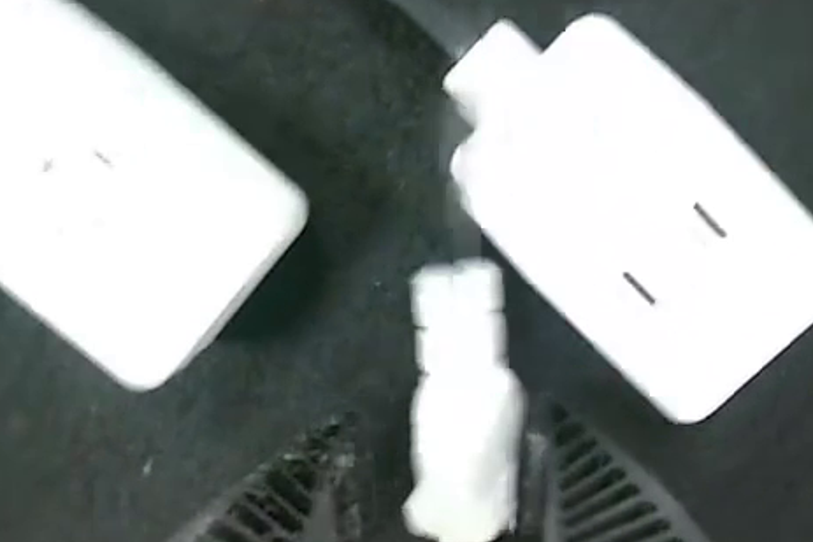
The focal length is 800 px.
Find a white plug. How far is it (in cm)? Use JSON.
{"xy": [599, 172], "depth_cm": 9.4}
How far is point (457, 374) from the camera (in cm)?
11.1
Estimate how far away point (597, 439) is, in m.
0.113
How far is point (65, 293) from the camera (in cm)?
9.8
